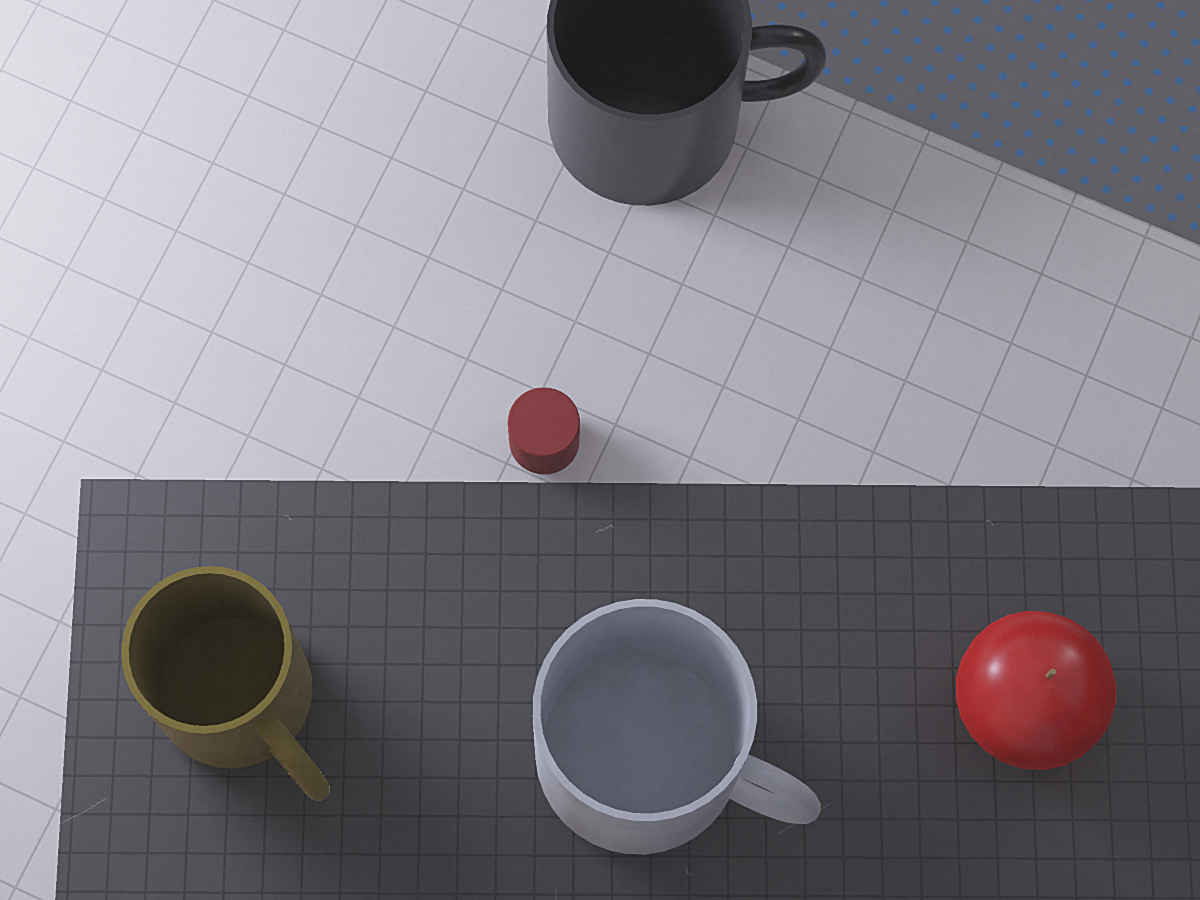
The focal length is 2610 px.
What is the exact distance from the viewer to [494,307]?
3.950 feet

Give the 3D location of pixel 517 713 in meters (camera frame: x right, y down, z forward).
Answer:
(-0.036, 0.116, 1.152)

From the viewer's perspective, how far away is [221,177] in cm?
122.0

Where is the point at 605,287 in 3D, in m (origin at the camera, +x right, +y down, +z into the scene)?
(0.003, -0.075, 1.207)

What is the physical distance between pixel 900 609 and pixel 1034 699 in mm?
93

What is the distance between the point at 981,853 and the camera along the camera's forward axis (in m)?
1.14

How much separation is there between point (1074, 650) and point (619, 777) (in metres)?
0.20

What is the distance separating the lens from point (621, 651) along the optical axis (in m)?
1.14

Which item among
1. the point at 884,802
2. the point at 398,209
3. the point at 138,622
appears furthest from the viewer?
the point at 398,209

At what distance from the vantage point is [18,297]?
120.2cm

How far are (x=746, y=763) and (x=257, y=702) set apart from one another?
23.0 cm

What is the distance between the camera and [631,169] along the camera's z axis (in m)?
1.18

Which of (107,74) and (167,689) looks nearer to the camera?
(167,689)

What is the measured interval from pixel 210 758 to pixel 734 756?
8.91 inches

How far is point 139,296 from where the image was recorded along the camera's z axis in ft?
3.95

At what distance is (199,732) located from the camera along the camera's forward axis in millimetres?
1056

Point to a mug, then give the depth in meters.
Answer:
(656, 79), 1.232 meters
